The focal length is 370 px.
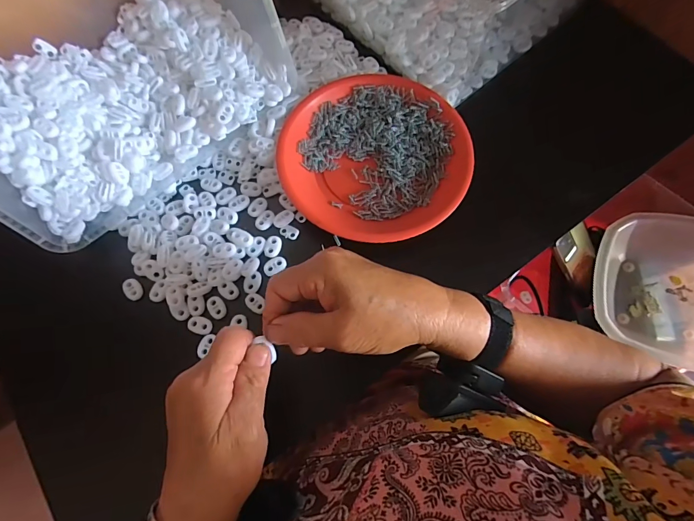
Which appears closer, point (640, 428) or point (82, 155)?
point (640, 428)

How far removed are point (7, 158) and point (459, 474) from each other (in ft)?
1.415

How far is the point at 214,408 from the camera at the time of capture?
217 millimetres

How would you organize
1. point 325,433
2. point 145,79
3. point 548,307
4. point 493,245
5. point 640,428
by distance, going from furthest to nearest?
1. point 548,307
2. point 493,245
3. point 145,79
4. point 325,433
5. point 640,428

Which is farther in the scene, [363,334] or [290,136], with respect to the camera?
[290,136]

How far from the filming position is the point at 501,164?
0.586 meters

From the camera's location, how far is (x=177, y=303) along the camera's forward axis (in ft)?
1.113

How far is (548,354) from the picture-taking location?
0.266 metres

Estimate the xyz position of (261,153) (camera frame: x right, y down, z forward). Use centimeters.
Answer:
(-8.9, -11.1, 38.0)

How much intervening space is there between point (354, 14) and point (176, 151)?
10.13 inches

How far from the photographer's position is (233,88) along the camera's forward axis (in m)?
0.383

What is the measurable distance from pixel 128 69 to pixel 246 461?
1.289 feet

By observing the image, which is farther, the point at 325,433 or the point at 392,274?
the point at 325,433

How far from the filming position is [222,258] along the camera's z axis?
0.356m

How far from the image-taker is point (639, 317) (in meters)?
0.549

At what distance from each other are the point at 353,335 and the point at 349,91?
0.291m

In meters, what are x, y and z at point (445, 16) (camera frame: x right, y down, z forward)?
(0.115, -0.286, 0.428)

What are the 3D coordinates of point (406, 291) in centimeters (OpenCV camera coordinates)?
(3.9, 2.0, 23.9)

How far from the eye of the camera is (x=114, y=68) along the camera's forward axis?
0.377 m

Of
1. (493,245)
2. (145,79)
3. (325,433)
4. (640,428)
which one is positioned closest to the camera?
(640,428)

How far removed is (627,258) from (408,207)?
0.441 m

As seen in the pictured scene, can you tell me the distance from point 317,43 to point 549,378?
42.0 centimetres

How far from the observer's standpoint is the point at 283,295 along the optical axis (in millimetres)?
252
